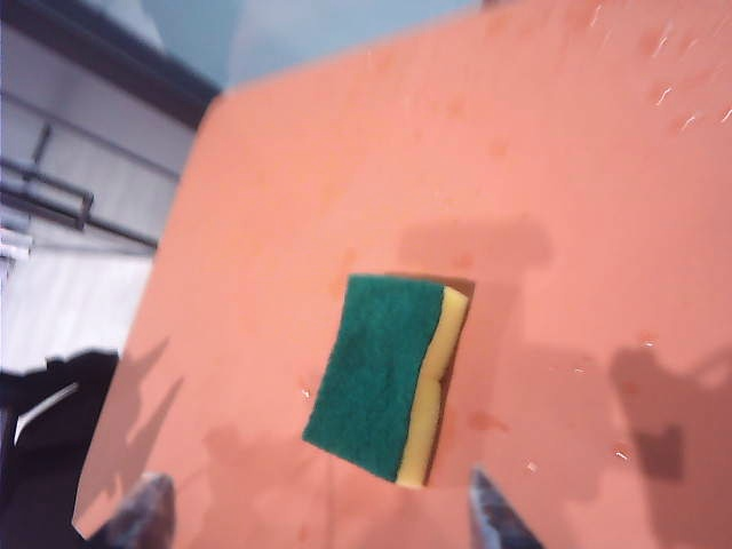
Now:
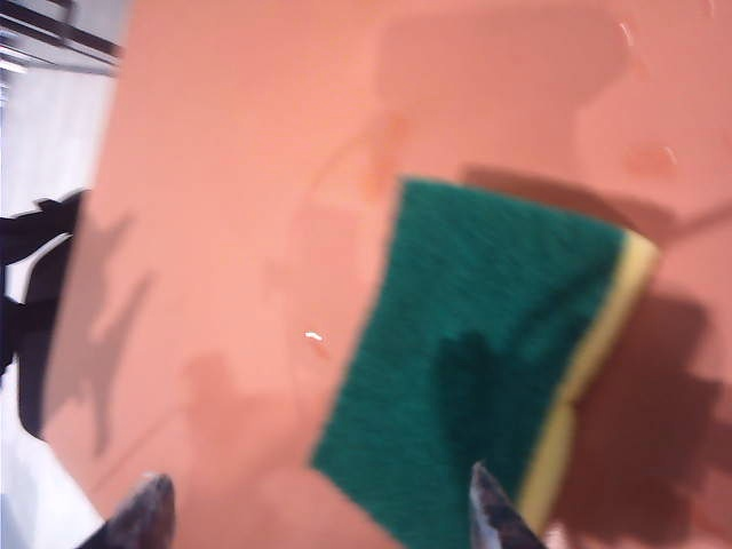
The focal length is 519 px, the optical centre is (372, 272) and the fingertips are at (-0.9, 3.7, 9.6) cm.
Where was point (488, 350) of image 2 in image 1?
[393, 352]
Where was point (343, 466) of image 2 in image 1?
[321, 432]
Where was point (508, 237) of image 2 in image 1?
[398, 296]
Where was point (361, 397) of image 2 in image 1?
[331, 393]
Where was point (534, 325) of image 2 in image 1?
[412, 337]
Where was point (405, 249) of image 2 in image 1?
[352, 310]
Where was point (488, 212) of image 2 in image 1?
[388, 285]
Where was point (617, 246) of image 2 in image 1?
[442, 293]
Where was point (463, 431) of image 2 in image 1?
[383, 395]
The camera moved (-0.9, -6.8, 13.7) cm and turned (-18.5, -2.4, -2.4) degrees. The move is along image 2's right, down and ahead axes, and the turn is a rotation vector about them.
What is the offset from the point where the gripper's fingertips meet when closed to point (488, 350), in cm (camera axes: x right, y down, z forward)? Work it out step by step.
Same point in image 1: (393, 352)
Lens distortion: small
Without the rotation = (393, 352) rotated by (18.5, 2.4, 2.4) degrees = (415, 184)
Shift in y = 184 - 350 = -166 px
Pixels from centre = 184 - 272 = -88 px
Depth = (focal length * move down - pixels from centre * move ahead) / shift = (519 * (-6.8) - (-88) * 13.7) / (-166) = (-3529.2 - (-1205.6)) / (-166) = -2323.6 / (-166) = 14.0 cm
Right of the camera = (x - centre x) * depth / focal length = (488 - 372) * 14.0 / 519 = 3.1 cm
Down from the camera = (y - centre y) * depth / focal length = (350 - 272) * 14.0 / 519 = 2.1 cm
From the fingertips = (right, down, depth) - fingertips = (3.1, 2.1, 14.0) - (-0.9, 3.7, 9.6) = (4.0, -1.6, 4.4) cm
Is that point where the fingertips would close? no
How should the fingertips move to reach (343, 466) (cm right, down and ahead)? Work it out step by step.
Same point in image 1: (321, 432)
Lens distortion: small
Without the rotation = (321, 432) rotated by (18.5, 2.4, 2.4) degrees = (342, 258)
Shift in y = 258 - 466 = -208 px
Pixels from centre = 258 - 272 = -14 px
Depth = (focal length * move down - pixels from centre * move ahead) / shift = (519 * (-6.8) - (-14) * 13.7) / (-208) = (-3529.2 - (-191.8)) / (-208) = -3337.4 / (-208) = 16.0 cm
Right of the camera = (x - centre x) * depth / focal length = (343 - 372) * 16.0 / 519 = -0.9 cm
Down from the camera = (y - centre y) * depth / focal length = (466 - 272) * 16.0 / 519 = 6.0 cm
From the fingertips = (right, down, depth) - fingertips = (-0.9, 6.0, 16.0) - (-0.9, 3.7, 9.6) = (0.0, 2.3, 6.4) cm
Is that point where the fingertips would close? no
